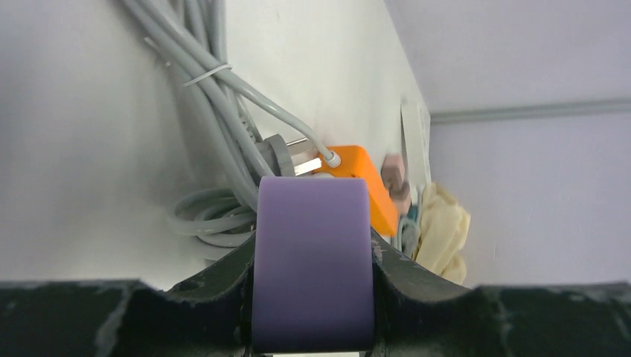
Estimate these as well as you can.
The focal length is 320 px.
<question>Taking depth into account, what's the distance between the point at (333,299) and the point at (541,224)?</question>
<answer>Roughly 87.8 cm in a straight line.</answer>
<question>the point at (10,181) vs the point at (333,299), which is further away</question>
<answer>the point at (10,181)</answer>
<question>quick q: the point at (111,263) under 26 cm from the cam? Yes or no?</question>
<answer>yes</answer>
<question>the point at (447,107) further from lens than the point at (202,289)
Yes or no?</question>
<answer>yes</answer>
<question>Which is farther away in this picture, the point at (541,224) or the point at (45,168)?</question>
<answer>It's the point at (541,224).</answer>
<question>So how far is the point at (45,168) from the point at (202,289)?</question>
<answer>About 10.7 cm.</answer>
<question>If I drew a straight line from the point at (447,107) to the point at (10,181), how long would it be?</question>
<answer>Estimated: 92.9 cm.</answer>
